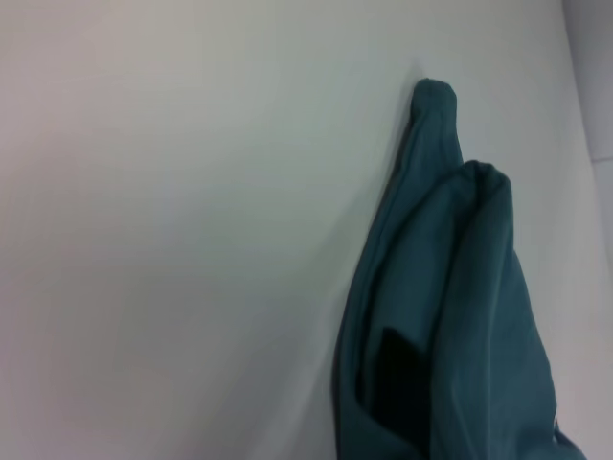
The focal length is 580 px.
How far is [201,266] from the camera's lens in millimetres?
142

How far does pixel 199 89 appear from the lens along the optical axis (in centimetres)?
14.7

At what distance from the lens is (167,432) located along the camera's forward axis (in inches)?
5.04

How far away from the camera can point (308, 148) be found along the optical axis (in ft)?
0.63

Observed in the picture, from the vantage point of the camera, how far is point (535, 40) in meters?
0.57

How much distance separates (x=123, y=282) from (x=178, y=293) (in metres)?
0.02

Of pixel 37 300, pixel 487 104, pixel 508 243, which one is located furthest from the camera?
pixel 487 104

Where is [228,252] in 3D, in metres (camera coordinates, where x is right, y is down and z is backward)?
(-0.019, 0.005, -0.151)

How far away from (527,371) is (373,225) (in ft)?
0.52

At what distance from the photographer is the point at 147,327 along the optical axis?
0.13 m

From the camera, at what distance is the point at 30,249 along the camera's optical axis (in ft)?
0.34

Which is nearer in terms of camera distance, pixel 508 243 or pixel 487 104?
pixel 508 243

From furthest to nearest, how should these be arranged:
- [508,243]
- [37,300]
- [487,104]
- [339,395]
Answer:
1. [487,104]
2. [508,243]
3. [339,395]
4. [37,300]

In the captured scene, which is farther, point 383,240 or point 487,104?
point 487,104

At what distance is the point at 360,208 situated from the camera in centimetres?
22.0

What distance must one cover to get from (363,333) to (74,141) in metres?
0.12

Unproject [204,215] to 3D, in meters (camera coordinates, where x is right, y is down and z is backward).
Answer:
(-0.024, -0.004, -0.144)

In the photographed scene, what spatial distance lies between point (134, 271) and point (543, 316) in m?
0.43

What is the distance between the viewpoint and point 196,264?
14.1 cm

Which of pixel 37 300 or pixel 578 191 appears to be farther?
pixel 578 191

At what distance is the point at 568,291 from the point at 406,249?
1.481 feet

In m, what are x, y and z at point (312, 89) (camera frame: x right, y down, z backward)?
(0.004, -0.048, -0.196)

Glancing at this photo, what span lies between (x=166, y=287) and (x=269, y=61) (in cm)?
8.0
